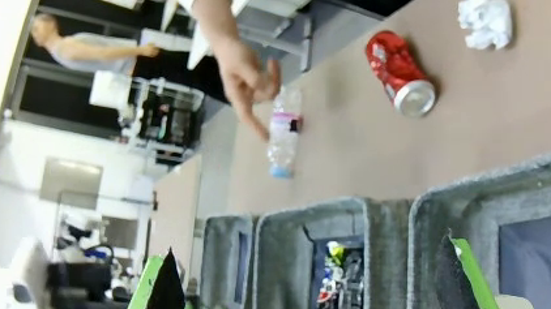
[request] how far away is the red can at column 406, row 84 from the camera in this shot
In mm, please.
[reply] 534
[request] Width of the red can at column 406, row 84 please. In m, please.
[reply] 0.051
